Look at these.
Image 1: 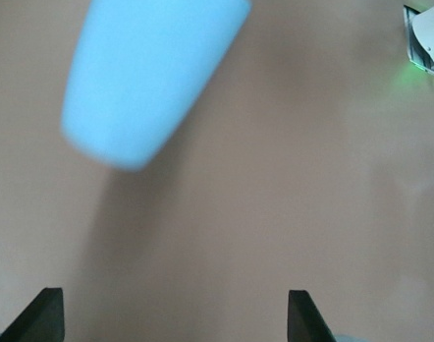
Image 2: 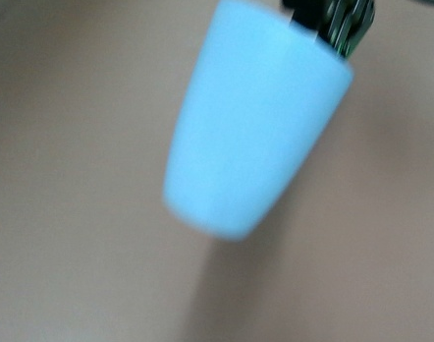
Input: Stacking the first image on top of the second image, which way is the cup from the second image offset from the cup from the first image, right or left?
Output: Right
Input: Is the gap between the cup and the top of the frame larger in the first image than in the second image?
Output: No
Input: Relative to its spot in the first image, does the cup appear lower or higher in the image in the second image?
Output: Lower
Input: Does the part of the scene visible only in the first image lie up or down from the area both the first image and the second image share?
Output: Down
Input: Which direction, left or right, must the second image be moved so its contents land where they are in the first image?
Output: Left
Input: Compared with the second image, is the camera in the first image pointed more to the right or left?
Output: Right
